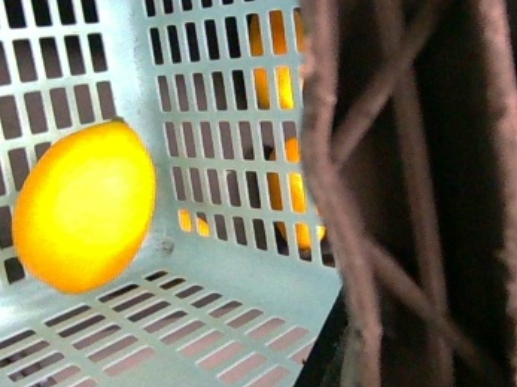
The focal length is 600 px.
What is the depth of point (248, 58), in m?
0.291
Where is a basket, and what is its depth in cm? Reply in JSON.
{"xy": [36, 384], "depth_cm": 26.4}
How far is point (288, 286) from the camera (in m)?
0.308
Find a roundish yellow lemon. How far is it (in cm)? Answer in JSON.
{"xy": [84, 206], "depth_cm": 27.8}
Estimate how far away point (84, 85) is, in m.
0.323
